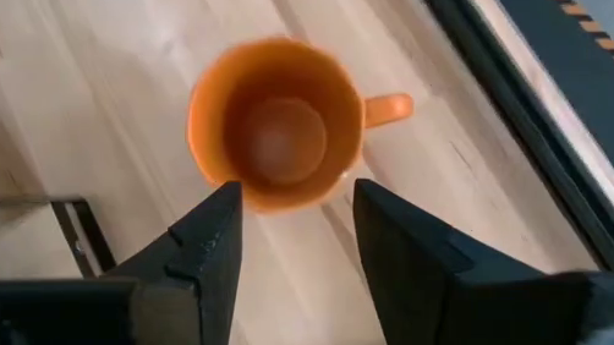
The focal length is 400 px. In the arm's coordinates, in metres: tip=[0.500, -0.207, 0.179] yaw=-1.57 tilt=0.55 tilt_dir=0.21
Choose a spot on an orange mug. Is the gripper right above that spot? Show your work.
Orange mug: at (281, 116)
Spot straight below the gripper: (307, 197)
Error right in the image: about -0.019 m
Error up in the image: about 0.057 m
Image right, in the arm's axes = (cos(yaw), sin(yaw)) = (cos(-1.57), sin(-1.57)) = (0.001, -1.000)
Image up, in the arm's axes = (-sin(yaw), cos(yaw)) = (1.000, 0.001)
Move = error right * image right + error up * image up = -0.019 * (0.001, -1.000) + 0.057 * (1.000, 0.001) = (0.057, 0.019) m
Goal = tip + move = (0.500, -0.207) + (0.057, 0.019) = (0.557, -0.188) m
Distance to move = sqrt(0.057^2 + 0.019^2) = 0.060 m
Lined up (within 0.02 m)? 0.060 >= 0.02, so no
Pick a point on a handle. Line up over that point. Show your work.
Handle: at (390, 108)
Spot straight below the gripper: (307, 197)
Error right in the image: about 0.043 m
Error up in the image: about 0.045 m
Image right, in the arm's axes = (cos(yaw), sin(yaw)) = (cos(-1.57), sin(-1.57)) = (0.001, -1.000)
Image up, in the arm's axes = (-sin(yaw), cos(yaw)) = (1.000, 0.001)
Move = error right * image right + error up * image up = 0.043 * (0.001, -1.000) + 0.045 * (1.000, 0.001) = (0.045, -0.043) m
Goal = tip + move = (0.500, -0.207) + (0.045, -0.043) = (0.545, -0.250) m
Distance to move = sqrt(0.045^2 + (-0.043)^2) = 0.062 m
Lined up already (within 0.02 m)? 0.062 >= 0.02, so no
